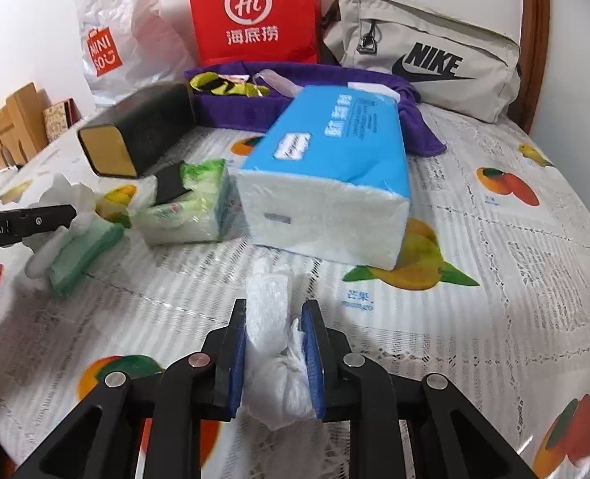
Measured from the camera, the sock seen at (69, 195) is 7 inches away.
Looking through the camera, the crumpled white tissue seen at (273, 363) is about 4 inches away.
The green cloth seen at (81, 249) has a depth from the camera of 6 inches.
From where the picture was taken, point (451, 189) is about 8 inches away.
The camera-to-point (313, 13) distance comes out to 14 inches.
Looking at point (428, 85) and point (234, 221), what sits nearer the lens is point (234, 221).
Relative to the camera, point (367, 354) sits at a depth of 5 inches.
